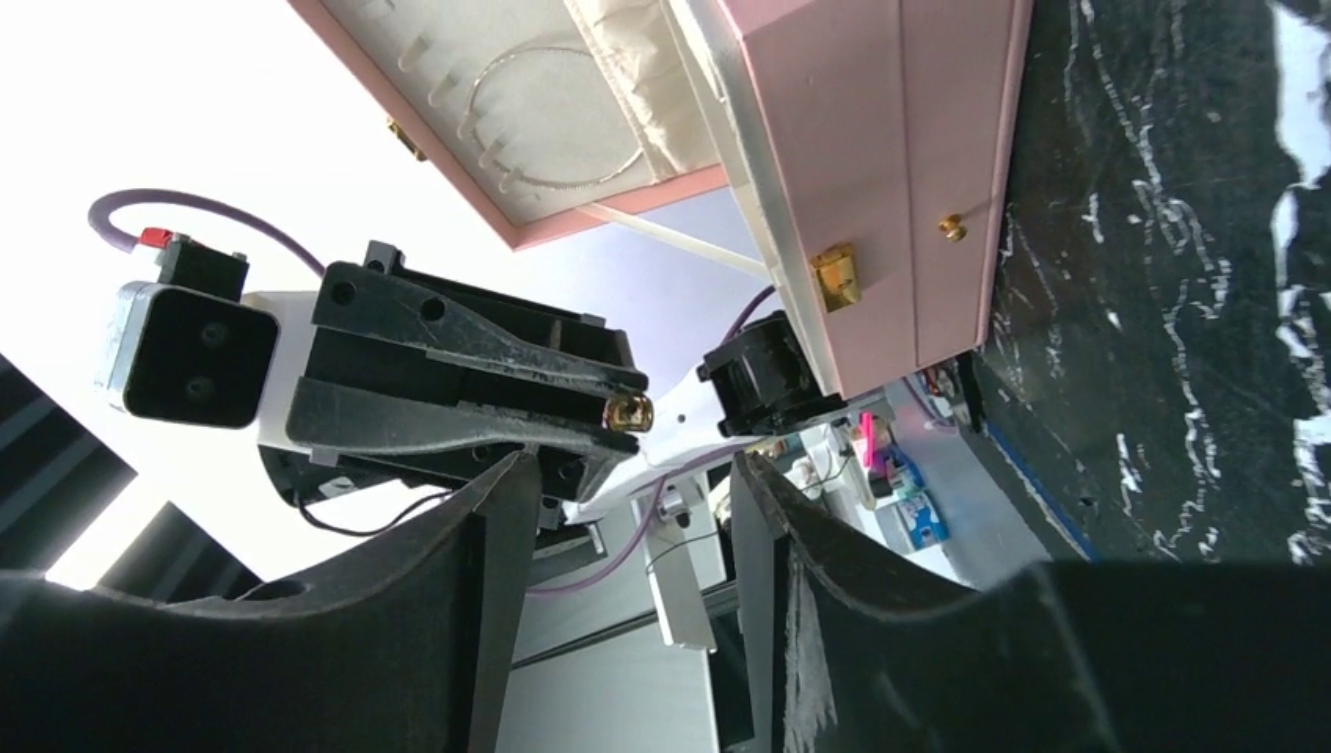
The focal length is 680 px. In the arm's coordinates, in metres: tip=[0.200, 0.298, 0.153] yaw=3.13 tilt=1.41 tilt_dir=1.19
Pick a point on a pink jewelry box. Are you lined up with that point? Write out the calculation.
Pink jewelry box: pixel (857, 90)
Spot straight below the gripper: (1309, 201)
Offset right in the image ≈ -0.038 m
Offset up in the image ≈ -0.081 m, after correcting for the viewing angle (in raw pixels, the point is above the landing spot)
Image right, in the arm's axes = (cos(yaw), sin(yaw)) = (cos(3.13), sin(3.13)) = (-1.000, 0.012)
Image up, in the arm's axes = (-sin(yaw), cos(yaw)) = (-0.012, -1.000)
Move = offset right × image right + offset up × image up = -0.038 × (-1.000, 0.012) + (-0.081) × (-0.012, -1.000) = (0.039, 0.081) m
Target = tip + move = (0.200, 0.298) + (0.039, 0.081) = (0.239, 0.379) m
Distance to move = √(0.039² + 0.081²) = 0.090 m
Lined up (within 0.02 m)? 0.090 ≥ 0.02, so no
